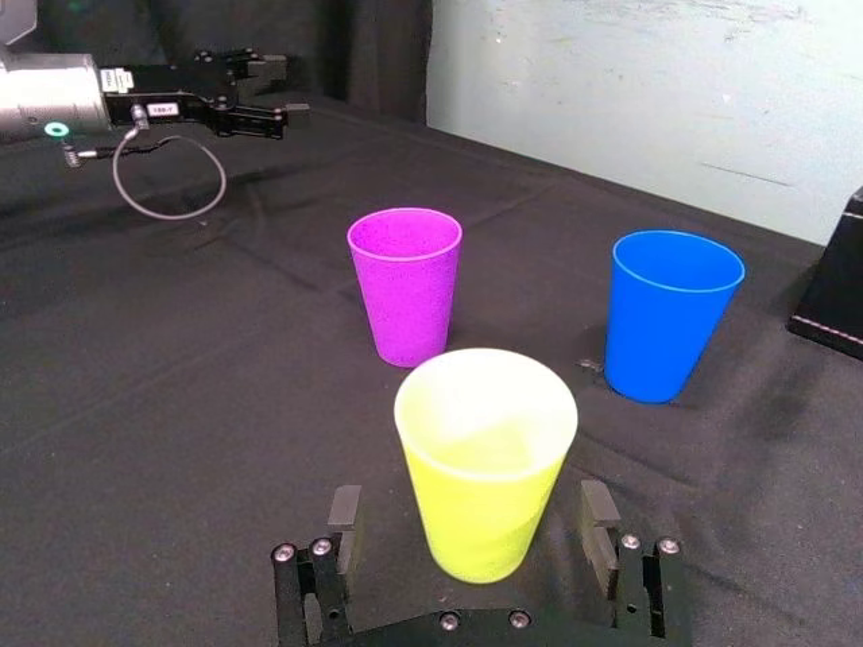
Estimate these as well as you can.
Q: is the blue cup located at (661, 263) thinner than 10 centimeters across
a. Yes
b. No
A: a. Yes
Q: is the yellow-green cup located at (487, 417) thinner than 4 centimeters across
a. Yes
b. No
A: b. No
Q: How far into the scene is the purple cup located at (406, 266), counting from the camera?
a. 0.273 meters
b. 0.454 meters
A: a. 0.273 meters
